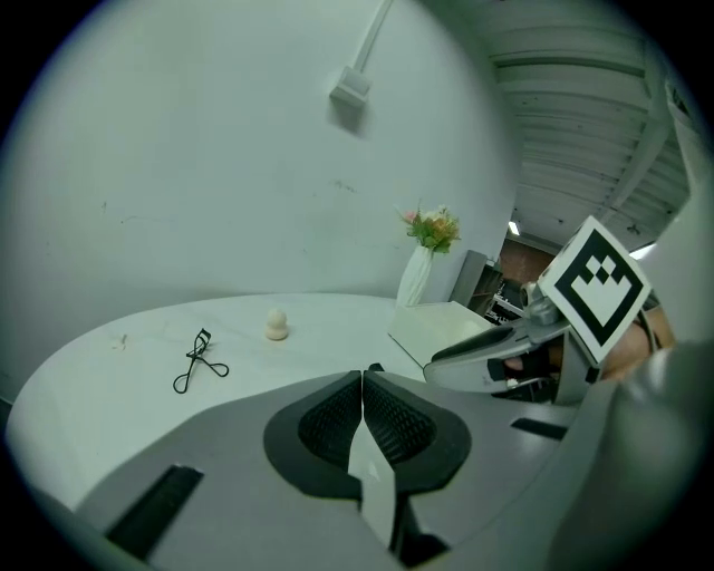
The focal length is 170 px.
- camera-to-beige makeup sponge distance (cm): 26.8
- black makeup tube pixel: no black makeup tube in view
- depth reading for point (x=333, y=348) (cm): 30.2
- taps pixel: can't see any taps
